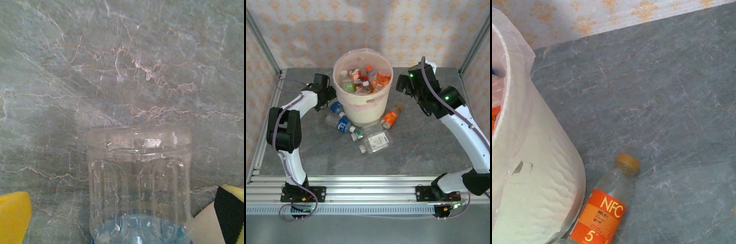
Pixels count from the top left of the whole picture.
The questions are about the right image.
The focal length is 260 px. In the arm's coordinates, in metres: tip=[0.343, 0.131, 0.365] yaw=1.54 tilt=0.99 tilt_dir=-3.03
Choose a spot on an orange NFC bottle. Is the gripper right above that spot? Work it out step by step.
Orange NFC bottle: pixel (603, 206)
Spot straight below the gripper: (657, 238)
Offset right in the image: about -0.070 m
Offset up in the image: about 0.039 m
Image right, in the arm's axes = (cos(yaw), sin(yaw)) = (cos(1.54), sin(1.54)) = (0.031, 1.000)
Image up, in the arm's axes = (-sin(yaw), cos(yaw)) = (-1.000, 0.031)
Move = offset right * image right + offset up * image up = -0.070 * (0.031, 1.000) + 0.039 * (-1.000, 0.031) = (-0.041, -0.069) m
New position = tip + move = (0.343, 0.131) + (-0.041, -0.069) = (0.302, 0.062) m
Distance to move = sqrt((-0.041)^2 + (-0.069)^2) = 0.080 m
Lined up (within 0.02 m)? 0.080 >= 0.02, so no
